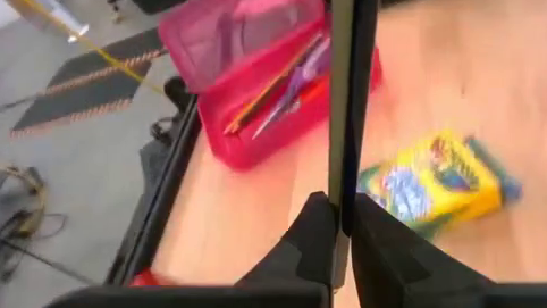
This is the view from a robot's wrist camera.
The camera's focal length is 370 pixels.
| nearest pick (the point at column 15, row 92, the thin dark pencil located at column 343, row 76) | thin dark pencil located at column 343, row 76 |
| nearest pick (the point at column 482, row 82, the point at column 18, row 277) | point at column 482, row 82 |
| nearest pick (the point at column 373, row 211, the point at column 415, row 102) | point at column 373, row 211 |
| nearest pick (the point at column 409, row 110, the point at column 126, row 59) | point at column 409, row 110 |
| the thin dark pencil located at column 343, row 76 to the point at column 373, row 211 dist (meters) | 0.036 |
